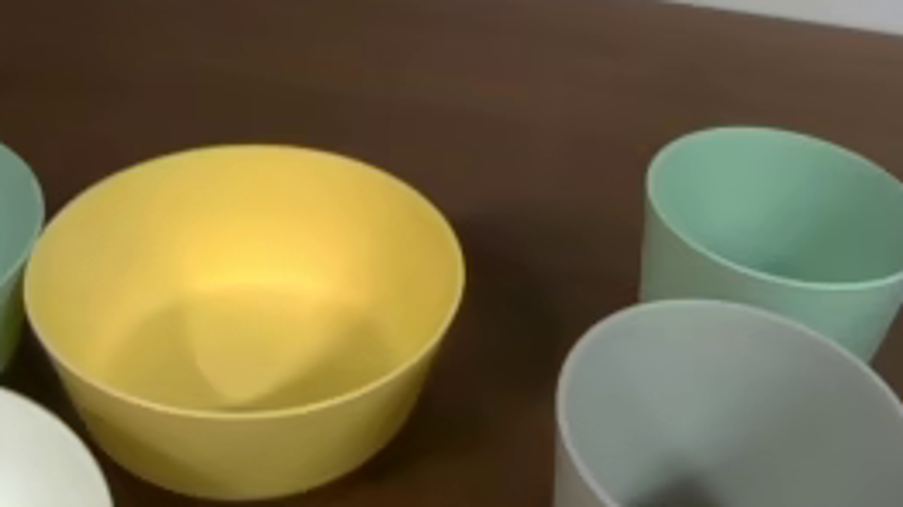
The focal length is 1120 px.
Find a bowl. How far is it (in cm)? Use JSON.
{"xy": [246, 274], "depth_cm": 36.9}
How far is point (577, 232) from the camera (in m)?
0.426
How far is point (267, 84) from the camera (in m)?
0.496
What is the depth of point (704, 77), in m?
0.550
